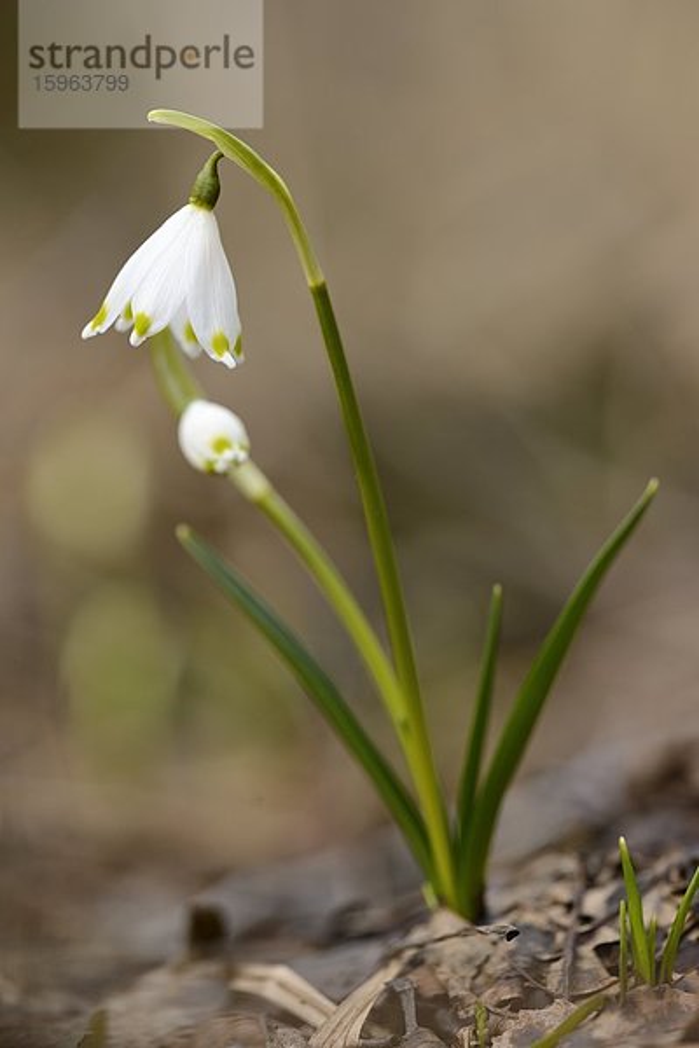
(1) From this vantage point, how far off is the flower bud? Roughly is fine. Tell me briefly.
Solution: The distance from the camera to the flower bud is 11 inches.
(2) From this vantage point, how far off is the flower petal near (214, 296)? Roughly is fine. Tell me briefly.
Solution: The distance from the camera to the flower petal near (214, 296) is 10 inches.
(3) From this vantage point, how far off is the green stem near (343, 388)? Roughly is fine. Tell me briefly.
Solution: The distance from the camera to the green stem near (343, 388) is 10 inches.
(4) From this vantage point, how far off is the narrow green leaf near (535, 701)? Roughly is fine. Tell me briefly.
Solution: The distance from the camera to the narrow green leaf near (535, 701) is 11 inches.
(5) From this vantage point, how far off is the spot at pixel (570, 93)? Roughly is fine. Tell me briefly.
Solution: The distance from the camera to the spot at pixel (570, 93) is 13 inches.
